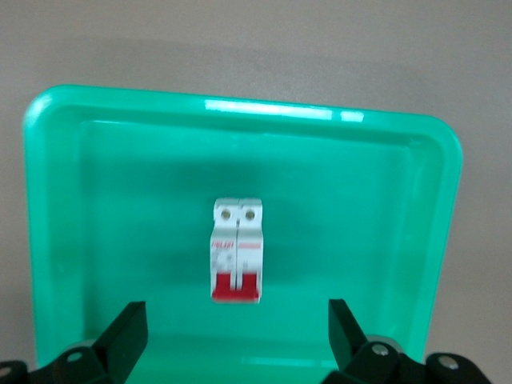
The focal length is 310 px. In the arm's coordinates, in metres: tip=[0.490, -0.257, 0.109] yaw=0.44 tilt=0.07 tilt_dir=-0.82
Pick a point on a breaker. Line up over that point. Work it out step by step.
Breaker: pixel (237, 250)
Going straight down, the gripper lands at: (239, 268)
Offset right in the picture ≈ -0.001 m
Offset up in the picture ≈ 0.012 m
Picture right, in the arm's axes = (cos(yaw), sin(yaw)) = (cos(0.44), sin(0.44)) = (0.905, 0.426)
Picture up, in the arm's axes = (-sin(yaw), cos(yaw)) = (-0.426, 0.905)
Move = offset right × picture right + offset up × picture up = -0.001 × (0.905, 0.426) + 0.012 × (-0.426, 0.905) = (-0.006, 0.010) m
Goal = tip + move = (0.490, -0.257) + (-0.006, 0.010) = (0.484, -0.247) m
Length of the move = √((-0.006)² + 0.010²) = 0.012 m
Already lined up (within 0.02 m)? 0.012 < 0.02, so yes
